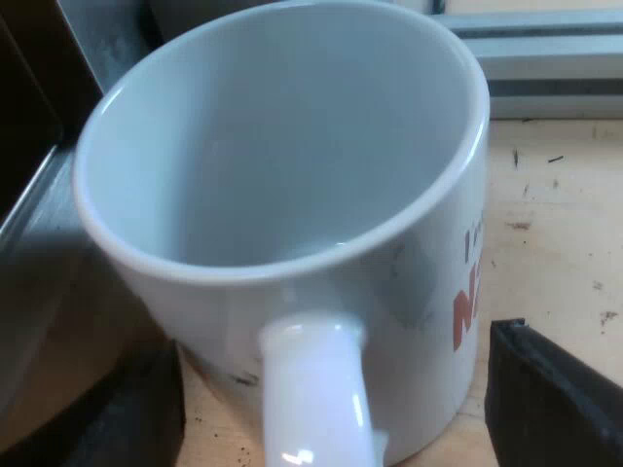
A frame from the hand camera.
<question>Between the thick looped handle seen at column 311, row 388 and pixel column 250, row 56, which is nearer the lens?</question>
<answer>The thick looped handle seen at column 311, row 388 is closer.</answer>
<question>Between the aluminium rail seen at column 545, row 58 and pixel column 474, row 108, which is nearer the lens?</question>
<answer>Pixel column 474, row 108 is closer.</answer>
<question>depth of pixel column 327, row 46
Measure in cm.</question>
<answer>14.7 cm, roughly.</answer>
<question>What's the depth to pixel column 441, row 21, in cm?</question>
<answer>Estimated at 24.2 cm.</answer>
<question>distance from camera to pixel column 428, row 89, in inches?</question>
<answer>Its depth is about 5.3 in.</answer>
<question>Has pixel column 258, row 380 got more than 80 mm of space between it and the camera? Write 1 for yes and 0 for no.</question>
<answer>1</answer>
